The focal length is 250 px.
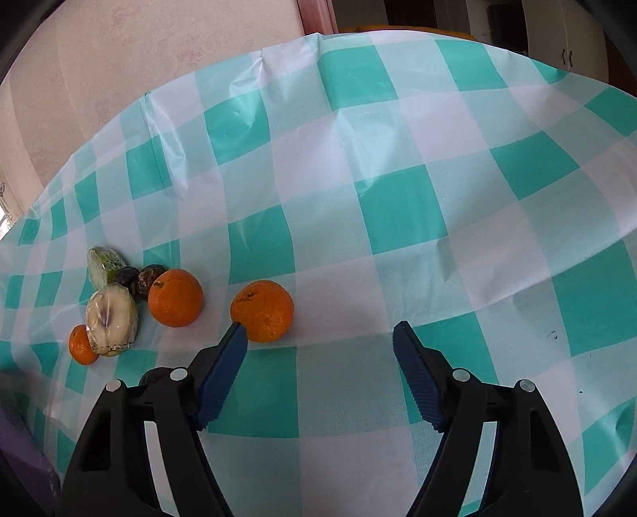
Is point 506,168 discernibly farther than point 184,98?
No

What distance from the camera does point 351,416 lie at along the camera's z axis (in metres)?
0.107

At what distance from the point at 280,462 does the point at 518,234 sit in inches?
7.24

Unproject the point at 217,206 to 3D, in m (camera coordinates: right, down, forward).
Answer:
(-0.092, -0.052, 0.203)

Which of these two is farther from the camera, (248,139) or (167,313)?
(248,139)

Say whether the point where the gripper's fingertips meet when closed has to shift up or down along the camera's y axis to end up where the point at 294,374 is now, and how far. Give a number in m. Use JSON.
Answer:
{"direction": "down", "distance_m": 0.026}

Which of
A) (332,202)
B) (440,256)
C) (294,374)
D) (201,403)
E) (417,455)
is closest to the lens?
(201,403)

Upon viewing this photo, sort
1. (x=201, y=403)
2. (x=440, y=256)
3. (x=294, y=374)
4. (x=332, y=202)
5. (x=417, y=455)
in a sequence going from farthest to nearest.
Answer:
(x=332, y=202)
(x=440, y=256)
(x=294, y=374)
(x=417, y=455)
(x=201, y=403)

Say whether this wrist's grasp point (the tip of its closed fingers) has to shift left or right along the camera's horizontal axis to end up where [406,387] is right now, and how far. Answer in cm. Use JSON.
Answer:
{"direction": "right", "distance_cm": 4.4}

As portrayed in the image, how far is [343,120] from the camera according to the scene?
0.157 metres

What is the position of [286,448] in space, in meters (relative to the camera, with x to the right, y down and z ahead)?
(-0.018, 0.096, 0.100)

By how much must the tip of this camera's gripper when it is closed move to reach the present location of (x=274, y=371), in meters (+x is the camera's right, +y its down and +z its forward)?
(-0.028, 0.026, 0.003)

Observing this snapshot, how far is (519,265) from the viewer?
0.109m

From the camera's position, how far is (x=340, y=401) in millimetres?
114

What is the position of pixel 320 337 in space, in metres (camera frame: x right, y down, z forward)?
(0.000, 0.044, 0.142)

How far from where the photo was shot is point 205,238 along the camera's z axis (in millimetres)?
204

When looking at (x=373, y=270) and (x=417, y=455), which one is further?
(x=373, y=270)

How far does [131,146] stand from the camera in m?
0.178

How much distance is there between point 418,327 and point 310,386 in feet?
0.231

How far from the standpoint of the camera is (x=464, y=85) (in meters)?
0.137

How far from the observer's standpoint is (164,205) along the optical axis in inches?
8.17

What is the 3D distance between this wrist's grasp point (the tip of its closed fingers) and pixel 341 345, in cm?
1.7

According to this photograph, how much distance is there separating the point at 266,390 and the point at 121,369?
14.1 cm

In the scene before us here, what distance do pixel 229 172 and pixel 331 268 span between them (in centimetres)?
12.4

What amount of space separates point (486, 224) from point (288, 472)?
0.186 meters

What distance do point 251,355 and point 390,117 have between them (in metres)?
0.191

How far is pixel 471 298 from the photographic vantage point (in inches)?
5.24
